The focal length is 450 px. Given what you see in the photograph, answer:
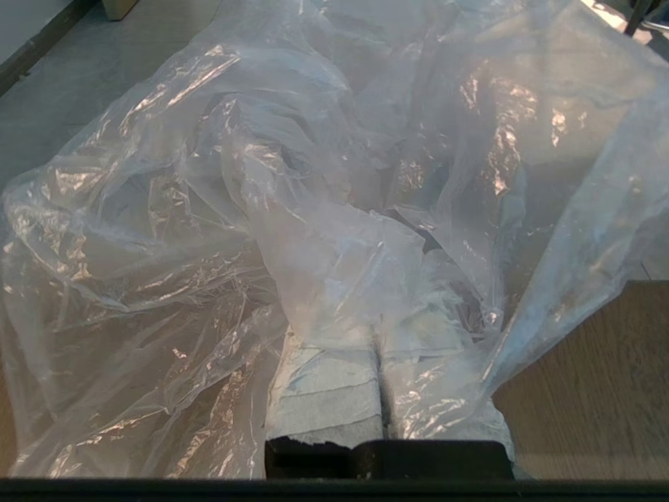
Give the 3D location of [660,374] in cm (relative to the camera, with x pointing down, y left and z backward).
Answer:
(21.6, -56.9, -79.5)

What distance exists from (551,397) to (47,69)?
185.3 cm

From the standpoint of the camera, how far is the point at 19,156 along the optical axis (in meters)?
1.225

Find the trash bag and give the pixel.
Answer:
(321, 196)

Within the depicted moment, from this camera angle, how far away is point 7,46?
4.903 feet

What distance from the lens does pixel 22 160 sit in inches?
47.86

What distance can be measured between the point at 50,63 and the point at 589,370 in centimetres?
192.5

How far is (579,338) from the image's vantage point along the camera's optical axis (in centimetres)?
84.1

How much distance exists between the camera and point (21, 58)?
155.1 cm

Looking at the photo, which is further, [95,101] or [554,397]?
[95,101]

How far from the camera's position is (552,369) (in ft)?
2.625

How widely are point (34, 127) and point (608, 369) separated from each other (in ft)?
5.238

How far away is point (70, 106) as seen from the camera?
4.626 ft

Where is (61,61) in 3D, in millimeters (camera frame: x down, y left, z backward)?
(-698, 1007, -1632)

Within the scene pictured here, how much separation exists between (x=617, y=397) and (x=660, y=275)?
335mm

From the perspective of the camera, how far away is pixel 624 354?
82.2 centimetres
